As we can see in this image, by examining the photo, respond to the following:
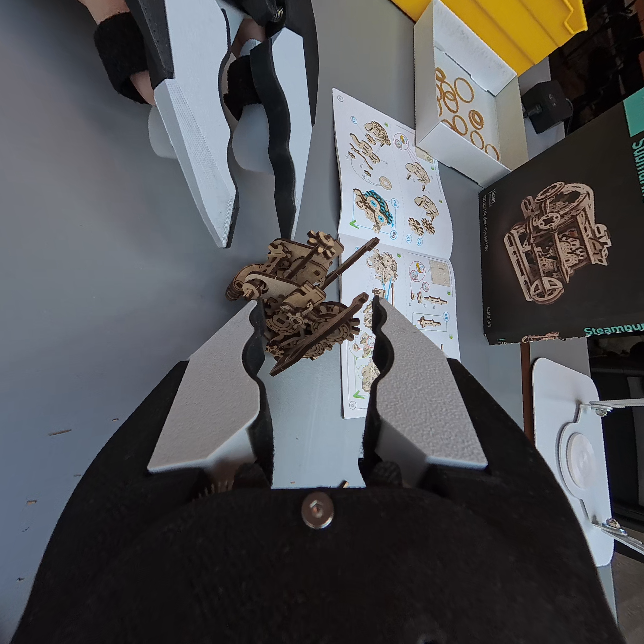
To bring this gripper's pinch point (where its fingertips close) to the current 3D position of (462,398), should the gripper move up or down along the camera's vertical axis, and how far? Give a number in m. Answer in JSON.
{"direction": "down", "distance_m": 0.035}

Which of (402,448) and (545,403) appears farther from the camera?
(545,403)

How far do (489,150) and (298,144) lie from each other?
36.0 centimetres

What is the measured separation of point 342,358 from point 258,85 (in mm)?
176

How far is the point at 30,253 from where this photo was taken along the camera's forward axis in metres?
0.140

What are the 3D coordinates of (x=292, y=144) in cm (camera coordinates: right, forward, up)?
(-1.6, 14.9, 9.8)

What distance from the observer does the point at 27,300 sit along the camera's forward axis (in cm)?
13.6

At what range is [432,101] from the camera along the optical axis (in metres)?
0.285

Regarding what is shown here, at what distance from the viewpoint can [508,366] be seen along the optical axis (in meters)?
0.311

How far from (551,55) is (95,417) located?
361.7cm

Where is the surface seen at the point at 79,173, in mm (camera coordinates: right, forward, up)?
(-140, 156, 86)

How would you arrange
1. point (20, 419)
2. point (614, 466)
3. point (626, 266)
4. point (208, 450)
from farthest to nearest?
point (614, 466) > point (626, 266) > point (20, 419) > point (208, 450)

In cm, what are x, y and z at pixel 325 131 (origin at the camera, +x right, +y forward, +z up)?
(0.3, 24.7, 17.4)

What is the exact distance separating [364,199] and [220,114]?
5.97 inches

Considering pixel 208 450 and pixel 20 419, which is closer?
pixel 208 450

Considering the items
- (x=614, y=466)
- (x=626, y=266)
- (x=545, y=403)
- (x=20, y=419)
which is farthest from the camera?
(x=614, y=466)

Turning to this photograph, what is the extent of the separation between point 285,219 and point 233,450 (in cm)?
13.6

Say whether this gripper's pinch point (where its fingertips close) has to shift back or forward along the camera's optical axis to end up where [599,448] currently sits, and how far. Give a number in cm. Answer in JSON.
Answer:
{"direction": "forward", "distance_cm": 20.9}

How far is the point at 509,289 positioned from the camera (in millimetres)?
285

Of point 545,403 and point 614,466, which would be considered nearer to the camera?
point 545,403

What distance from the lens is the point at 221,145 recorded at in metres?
0.117

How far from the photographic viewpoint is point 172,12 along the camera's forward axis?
0.097m

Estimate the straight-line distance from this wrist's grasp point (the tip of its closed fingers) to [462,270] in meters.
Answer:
0.224

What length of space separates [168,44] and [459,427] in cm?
15.9

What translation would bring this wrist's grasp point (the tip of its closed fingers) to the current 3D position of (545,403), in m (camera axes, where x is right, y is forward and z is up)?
(0.271, 0.173, -0.111)

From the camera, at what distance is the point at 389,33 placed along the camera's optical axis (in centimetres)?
31.9

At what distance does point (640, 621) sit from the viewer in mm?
1751
